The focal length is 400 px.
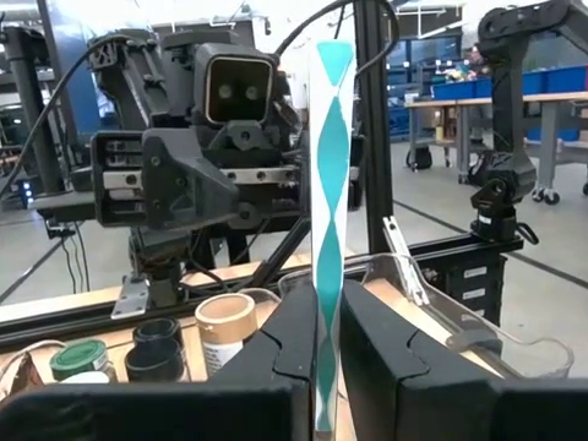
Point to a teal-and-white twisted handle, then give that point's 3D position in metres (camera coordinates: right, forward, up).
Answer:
(331,184), at (0.008, 0.091, 0.008)

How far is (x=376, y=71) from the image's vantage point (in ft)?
1.94

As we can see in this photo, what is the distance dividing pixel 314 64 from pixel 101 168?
0.19 metres

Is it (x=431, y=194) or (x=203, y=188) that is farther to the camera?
(x=431, y=194)

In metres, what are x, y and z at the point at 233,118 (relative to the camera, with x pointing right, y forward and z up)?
(-0.041, 0.269, 0.069)

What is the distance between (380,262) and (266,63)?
0.47m

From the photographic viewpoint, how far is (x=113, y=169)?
0.23m

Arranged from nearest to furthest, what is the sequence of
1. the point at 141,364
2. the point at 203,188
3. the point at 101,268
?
the point at 203,188 → the point at 141,364 → the point at 101,268

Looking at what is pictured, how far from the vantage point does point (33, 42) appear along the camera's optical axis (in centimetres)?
92.9

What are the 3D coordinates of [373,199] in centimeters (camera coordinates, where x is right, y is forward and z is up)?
(12.7, 64.4, 3.5)

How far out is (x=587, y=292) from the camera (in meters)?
2.15

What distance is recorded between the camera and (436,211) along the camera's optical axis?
373.3cm

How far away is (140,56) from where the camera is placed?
1.429 ft

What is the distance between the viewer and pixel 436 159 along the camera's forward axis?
5.68m

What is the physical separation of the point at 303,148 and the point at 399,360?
8.71 inches

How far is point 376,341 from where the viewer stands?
7.0 centimetres

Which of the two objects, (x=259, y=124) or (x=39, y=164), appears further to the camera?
(x=39, y=164)

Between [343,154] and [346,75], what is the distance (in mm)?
17
